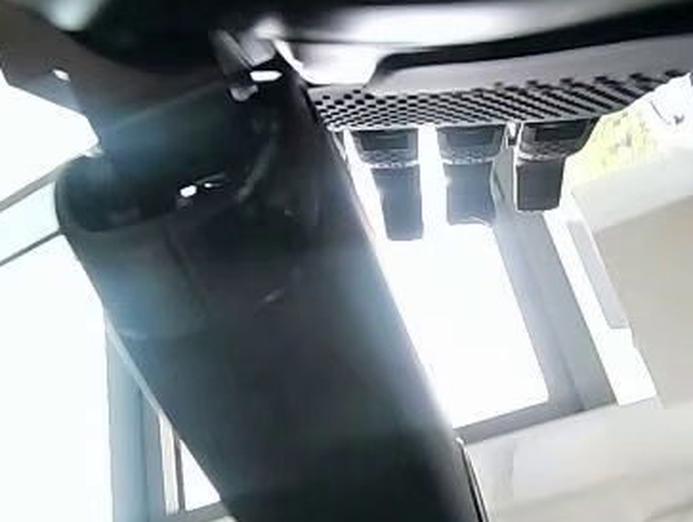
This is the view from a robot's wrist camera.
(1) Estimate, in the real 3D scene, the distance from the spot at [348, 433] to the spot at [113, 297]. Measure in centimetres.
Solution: 3.1 centimeters
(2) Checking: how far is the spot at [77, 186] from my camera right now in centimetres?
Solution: 6.3 centimeters
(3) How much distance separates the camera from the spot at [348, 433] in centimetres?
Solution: 7.1 centimeters
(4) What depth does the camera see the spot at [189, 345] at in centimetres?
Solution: 6.6 centimeters
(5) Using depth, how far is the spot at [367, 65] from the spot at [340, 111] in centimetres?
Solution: 2.4 centimeters
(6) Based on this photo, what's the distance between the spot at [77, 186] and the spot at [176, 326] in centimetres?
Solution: 1.8 centimeters
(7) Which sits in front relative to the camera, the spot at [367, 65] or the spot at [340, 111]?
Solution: The spot at [367, 65]
